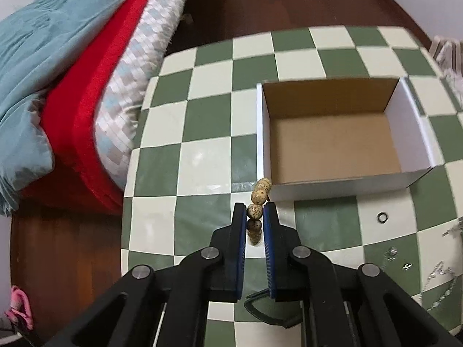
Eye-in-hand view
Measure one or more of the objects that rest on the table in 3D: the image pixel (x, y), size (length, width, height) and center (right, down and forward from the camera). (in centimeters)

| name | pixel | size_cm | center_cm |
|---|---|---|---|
| white cardboard box | [317, 138] | [18.5, 13.0, 6.7] | [12.4, -3.8, 22.7] |

